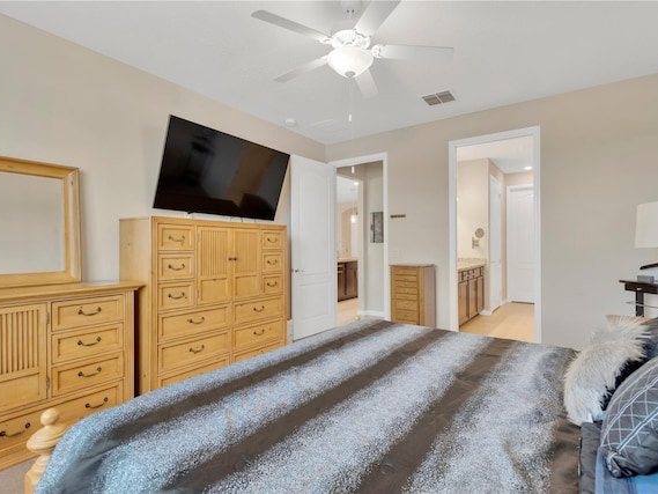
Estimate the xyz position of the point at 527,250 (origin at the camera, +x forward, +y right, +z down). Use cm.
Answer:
(659, 406, 7)

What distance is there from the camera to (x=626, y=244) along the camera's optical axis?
2.97 m

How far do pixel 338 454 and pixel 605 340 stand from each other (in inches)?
42.8

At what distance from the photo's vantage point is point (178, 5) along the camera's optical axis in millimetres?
2121

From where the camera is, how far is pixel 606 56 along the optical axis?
8.46 feet

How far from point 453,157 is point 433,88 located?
104 cm

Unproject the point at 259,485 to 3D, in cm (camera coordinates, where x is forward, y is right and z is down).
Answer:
(79, -16, 57)

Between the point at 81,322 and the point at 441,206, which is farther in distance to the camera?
the point at 441,206

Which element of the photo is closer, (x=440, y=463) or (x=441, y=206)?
(x=440, y=463)

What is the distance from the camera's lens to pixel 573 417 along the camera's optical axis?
39.8 inches

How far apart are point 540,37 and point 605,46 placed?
60cm

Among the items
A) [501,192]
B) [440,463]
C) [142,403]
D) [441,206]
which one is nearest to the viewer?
[440,463]

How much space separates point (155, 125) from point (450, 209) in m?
3.23

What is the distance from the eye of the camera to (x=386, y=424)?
1062 mm

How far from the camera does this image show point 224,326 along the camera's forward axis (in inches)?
119

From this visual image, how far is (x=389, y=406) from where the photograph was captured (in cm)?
118

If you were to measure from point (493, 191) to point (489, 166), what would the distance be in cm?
51

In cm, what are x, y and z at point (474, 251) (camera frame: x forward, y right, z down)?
(587, 263, 8)

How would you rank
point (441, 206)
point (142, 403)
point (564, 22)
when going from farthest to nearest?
point (441, 206)
point (564, 22)
point (142, 403)

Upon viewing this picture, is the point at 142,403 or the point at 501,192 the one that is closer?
the point at 142,403

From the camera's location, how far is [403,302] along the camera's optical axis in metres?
4.07

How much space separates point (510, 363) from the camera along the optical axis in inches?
61.5

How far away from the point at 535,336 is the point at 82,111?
458cm
